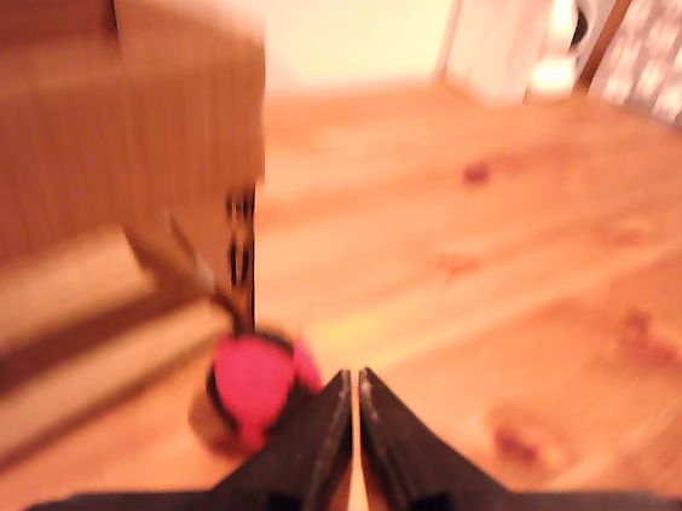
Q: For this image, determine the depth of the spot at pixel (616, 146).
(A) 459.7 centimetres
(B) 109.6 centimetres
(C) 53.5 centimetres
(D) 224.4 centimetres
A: (C) 53.5 centimetres
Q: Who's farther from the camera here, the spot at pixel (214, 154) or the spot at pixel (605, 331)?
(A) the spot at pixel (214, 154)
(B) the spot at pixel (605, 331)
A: (B) the spot at pixel (605, 331)
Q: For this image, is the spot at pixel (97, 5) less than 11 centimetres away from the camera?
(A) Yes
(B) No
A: (B) No
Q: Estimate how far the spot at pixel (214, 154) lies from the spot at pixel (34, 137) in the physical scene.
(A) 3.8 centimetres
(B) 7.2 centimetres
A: (B) 7.2 centimetres
